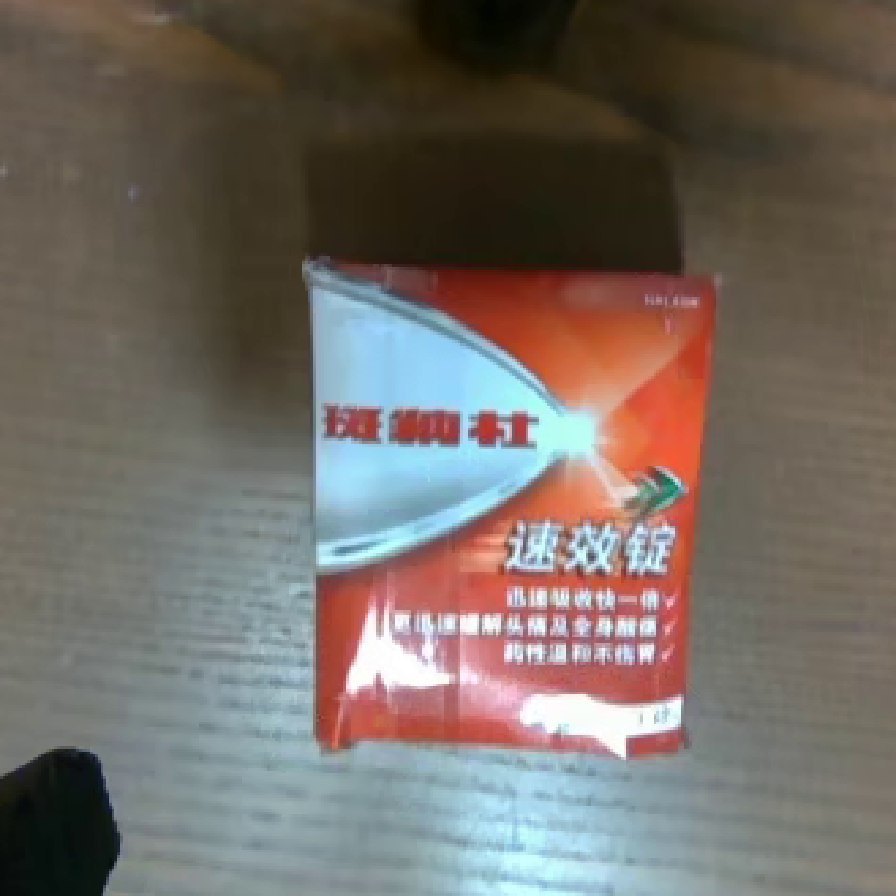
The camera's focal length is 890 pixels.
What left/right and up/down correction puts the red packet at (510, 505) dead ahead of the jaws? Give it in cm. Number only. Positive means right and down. [+0.1, -0.2]
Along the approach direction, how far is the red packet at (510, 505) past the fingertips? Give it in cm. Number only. 6.2
